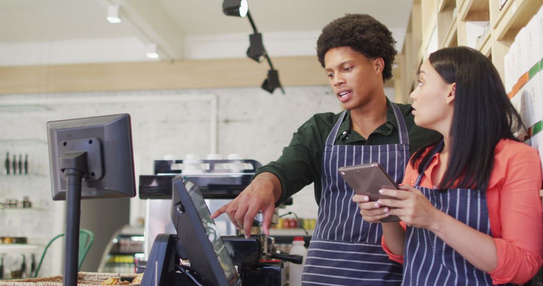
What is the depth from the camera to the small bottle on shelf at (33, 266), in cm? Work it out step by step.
Edge pixels: (33, 253), (32, 276)
True size across the line of sight ≈ 28.7 cm
Size in pixels = √((33 - 32)² + (276 - 253)²) = 23 px
Focal length ≈ 510 px
Distance = focal length · true size / size in pixels = 510 · 28.7 / 23 = 636.4 cm
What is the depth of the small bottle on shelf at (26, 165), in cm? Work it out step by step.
Edge pixels: (26, 154), (26, 174)
True size across the line of sight ≈ 25.1 cm
Size in pixels = 174 - 154 = 20 px
Distance = focal length · true size / size in pixels = 510 · 25.1 / 20 = 640.0 cm
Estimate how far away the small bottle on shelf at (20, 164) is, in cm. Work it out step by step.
Edge pixels: (19, 154), (20, 174)
True size across the line of sight ≈ 25.0 cm
Size in pixels = √((20 - 19)² + (174 - 154)²) = 20 px
Distance = focal length · true size / size in pixels = 510 · 25.0 / 20 = 637.5 cm
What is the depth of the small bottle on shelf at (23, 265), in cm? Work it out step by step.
Edge pixels: (24, 254), (22, 277)
True size across the line of sight ≈ 26.5 cm
Size in pixels = √((24 - 22)² + (277 - 254)²) = 23 px
Distance = focal length · true size / size in pixels = 510 · 26.5 / 23 = 587.6 cm
